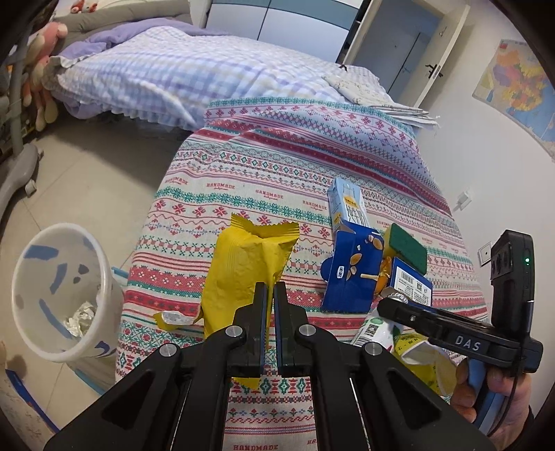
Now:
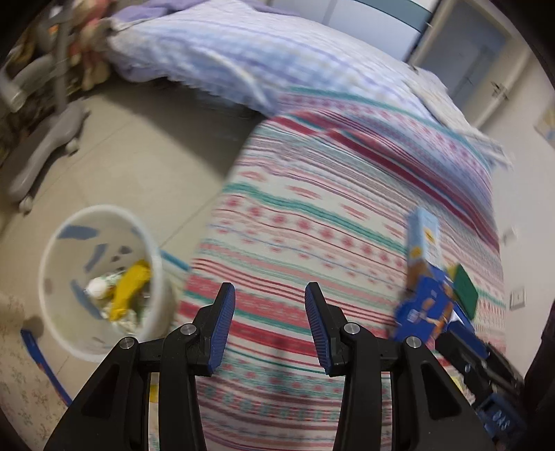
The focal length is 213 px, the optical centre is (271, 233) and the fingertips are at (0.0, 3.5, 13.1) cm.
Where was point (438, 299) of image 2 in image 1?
[365, 252]
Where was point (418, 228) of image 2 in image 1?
[337, 197]
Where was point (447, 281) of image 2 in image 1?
[374, 235]
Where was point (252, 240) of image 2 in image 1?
[176, 231]
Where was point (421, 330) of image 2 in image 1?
[356, 286]
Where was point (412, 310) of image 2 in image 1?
[340, 267]
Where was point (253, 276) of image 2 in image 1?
[180, 259]
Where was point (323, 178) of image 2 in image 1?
[238, 172]
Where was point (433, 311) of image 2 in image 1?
[365, 265]
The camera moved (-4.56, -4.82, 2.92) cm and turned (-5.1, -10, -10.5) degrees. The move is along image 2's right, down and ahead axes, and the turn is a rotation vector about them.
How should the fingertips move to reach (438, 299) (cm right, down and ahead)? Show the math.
Same point in image 1: (365, 252)
Lens distortion: too large to triangulate
Depth by eye: about 17.6 cm
Right of the camera: about 18.7 cm
Down from the camera: about 7.4 cm
Offset = (right, down, depth) - fingertips = (18.7, 7.4, 17.6) - (0.0, 3.5, 13.1) = (18.7, 3.9, 4.5) cm
Between the fingers? no
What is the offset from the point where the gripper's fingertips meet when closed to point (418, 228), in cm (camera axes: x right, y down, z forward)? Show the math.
Same point in image 1: (337, 197)
Lens distortion: large, but it has little effect on this depth
Corrected for the turn = (337, 197) rotated by (5.1, 10, 10.5) degrees = (390, 191)
Disparity in y = 191 - 228 = -37 px
Pixels from centre = 191 - 233 = -42 px
Depth = (focal length * move down - pixels from centre * move ahead) / disparity = (213 * (-4.82) - (-42) * 2.92) / (-37) = (-1026.66 - (-122.64)) / (-37) = -904.02 / (-37) = 24.4 cm
Right of the camera: about 20.3 cm
Down from the camera: about -0.7 cm
Offset = (right, down, depth) - fingertips = (20.3, -0.7, 24.4) - (0.0, 3.5, 13.1) = (20.3, -4.2, 11.3) cm
Between the fingers? no
